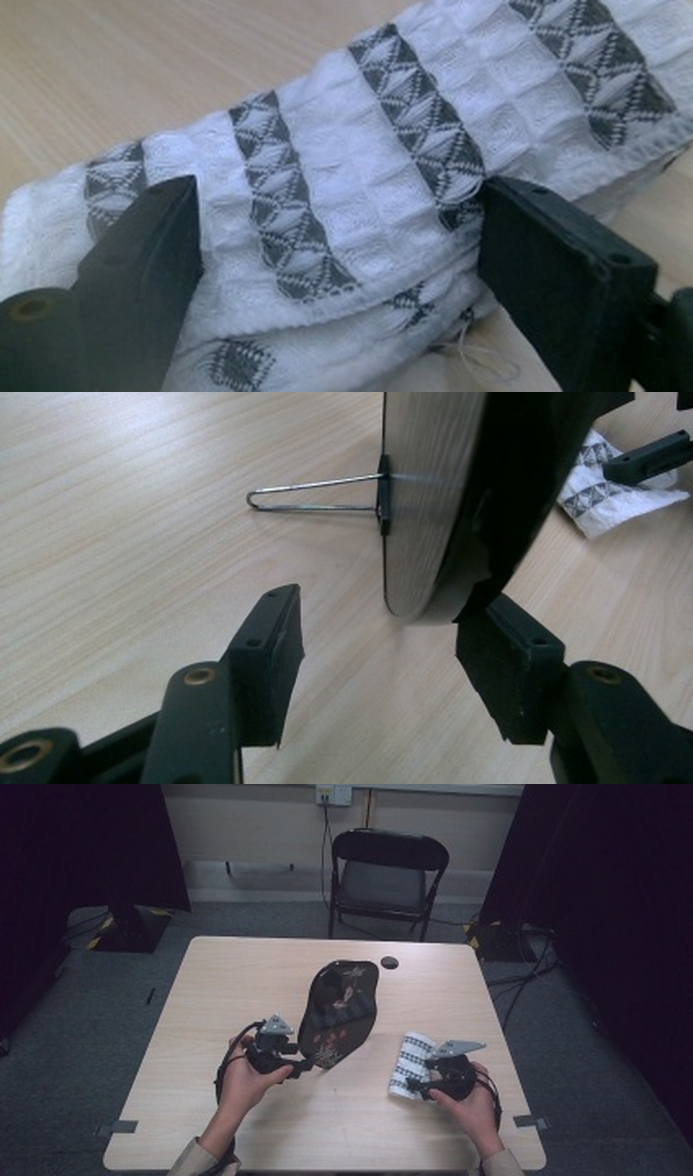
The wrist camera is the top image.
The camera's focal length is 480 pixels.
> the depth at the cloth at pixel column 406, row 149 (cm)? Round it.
It's about 10 cm away.
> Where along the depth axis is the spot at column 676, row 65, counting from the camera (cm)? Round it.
Its depth is about 11 cm.
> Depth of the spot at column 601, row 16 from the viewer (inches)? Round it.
The depth is 4 in.
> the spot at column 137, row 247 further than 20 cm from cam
nope
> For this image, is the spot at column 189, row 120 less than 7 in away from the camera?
yep
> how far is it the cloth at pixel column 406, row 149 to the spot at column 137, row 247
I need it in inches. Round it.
Straight line: 2 in.
